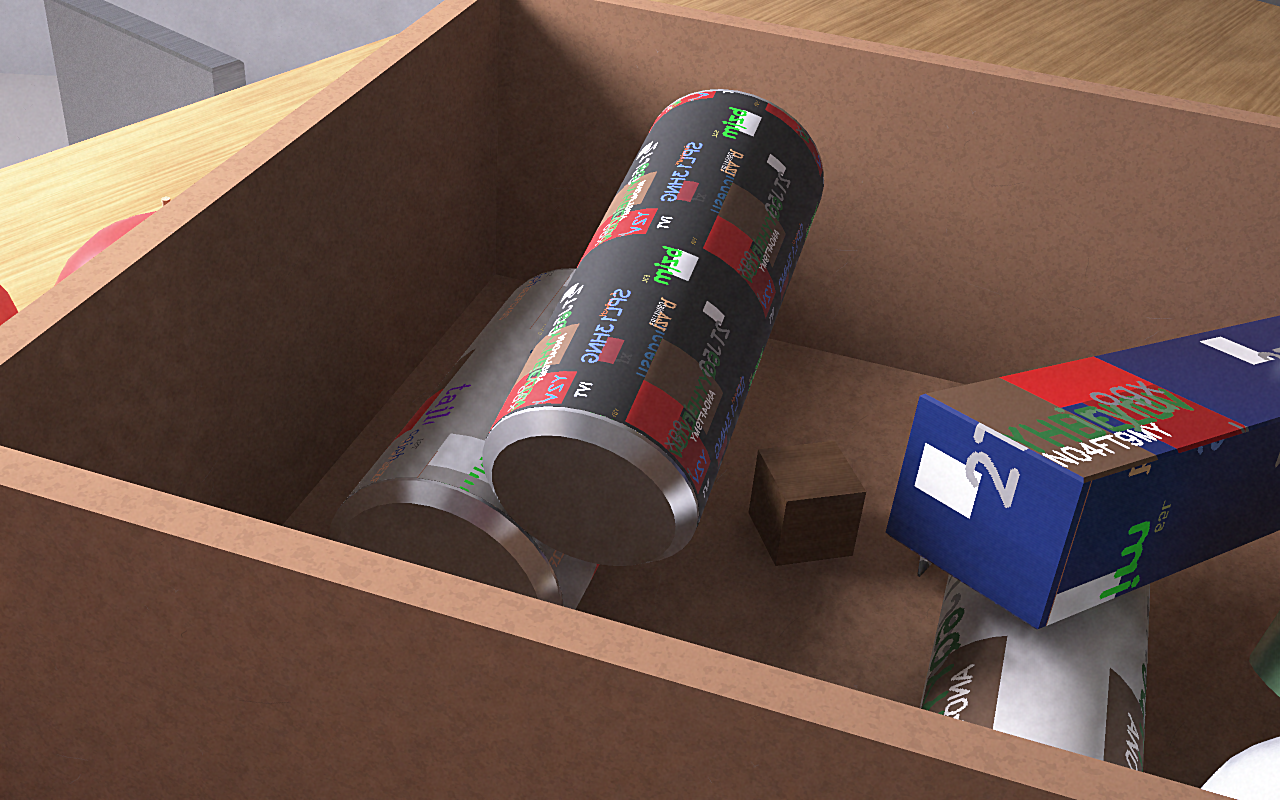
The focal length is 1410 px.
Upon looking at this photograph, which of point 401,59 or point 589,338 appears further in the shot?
point 401,59

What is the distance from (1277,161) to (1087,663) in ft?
0.651

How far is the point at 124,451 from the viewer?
1.098 ft

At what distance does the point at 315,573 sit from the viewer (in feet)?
0.793

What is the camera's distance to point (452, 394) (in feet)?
1.251

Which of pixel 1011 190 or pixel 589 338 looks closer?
pixel 589 338

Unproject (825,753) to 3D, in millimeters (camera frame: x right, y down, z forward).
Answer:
(30, 57, 225)

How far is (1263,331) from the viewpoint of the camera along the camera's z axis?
0.412 metres

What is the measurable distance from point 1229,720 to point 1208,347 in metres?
0.103

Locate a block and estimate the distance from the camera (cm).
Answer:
(806, 502), 41.5 cm

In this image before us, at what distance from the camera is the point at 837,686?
0.751 ft

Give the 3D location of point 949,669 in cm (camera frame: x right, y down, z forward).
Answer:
(7.5, 6.5, 34.0)

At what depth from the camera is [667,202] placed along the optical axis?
0.356m

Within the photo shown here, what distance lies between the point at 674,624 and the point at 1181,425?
150 mm

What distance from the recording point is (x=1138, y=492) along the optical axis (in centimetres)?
31.5

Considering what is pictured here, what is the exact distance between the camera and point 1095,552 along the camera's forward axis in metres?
0.314

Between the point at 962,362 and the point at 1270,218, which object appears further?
the point at 962,362

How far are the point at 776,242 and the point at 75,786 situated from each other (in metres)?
0.209
